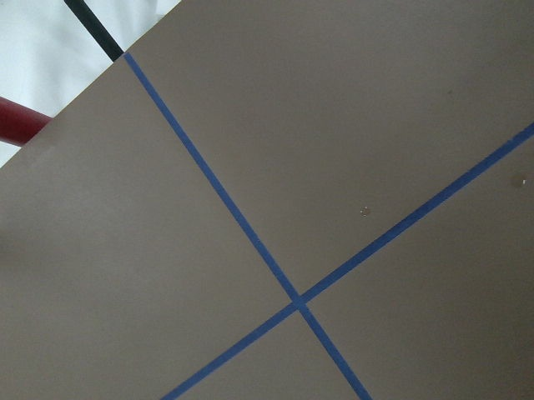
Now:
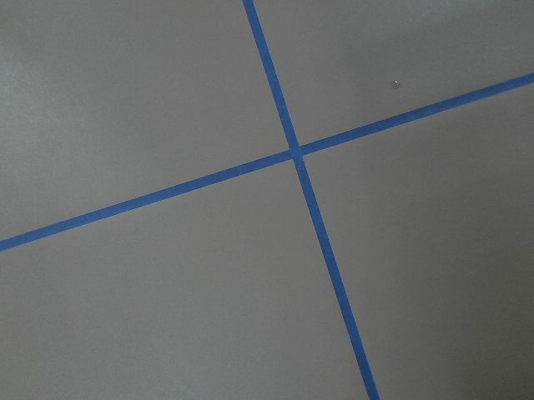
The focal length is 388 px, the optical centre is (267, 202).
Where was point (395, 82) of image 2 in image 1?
[364, 208]
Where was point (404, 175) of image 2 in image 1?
[406, 292]
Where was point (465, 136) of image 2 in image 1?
[451, 235]
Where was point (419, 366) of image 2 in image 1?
out of view
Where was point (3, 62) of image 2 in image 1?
[54, 301]
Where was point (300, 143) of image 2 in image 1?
[300, 293]
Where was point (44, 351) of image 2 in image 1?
out of view
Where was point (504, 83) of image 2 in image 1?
[469, 172]
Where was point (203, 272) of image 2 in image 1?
out of view
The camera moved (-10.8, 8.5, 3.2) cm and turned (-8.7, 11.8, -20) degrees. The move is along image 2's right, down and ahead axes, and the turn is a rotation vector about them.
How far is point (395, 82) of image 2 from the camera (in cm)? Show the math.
Same point in image 1: (364, 208)
Lens distortion: small
With the camera's turn undone = (364, 208) rotated by (8.7, -11.8, 20) degrees = (286, 169)
Shift in x = 286 - 395 = -109 px
Pixels from centre = 286 - 267 = 19 px
Depth = (focal length · move right - pixels from centre · move ahead) / shift = (388 · (-10.8) - 19 · 3.2) / (-109) = (-4190.4 - 60.8) / (-109) = -4251.2 / (-109) = 39.0 cm
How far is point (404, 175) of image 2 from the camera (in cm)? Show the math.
Same point in image 1: (406, 292)
Lens distortion: small
With the camera's turn undone = (406, 292) rotated by (8.7, -11.8, 20) degrees = (294, 256)
Shift in x = 294 - 404 = -110 px
Pixels from centre = 294 - 267 = 27 px
Depth = (focal length · move right - pixels from centre · move ahead) / shift = (388 · (-10.8) - 27 · 3.2) / (-110) = (-4190.4 - 86.4) / (-110) = -4276.8 / (-110) = 38.9 cm
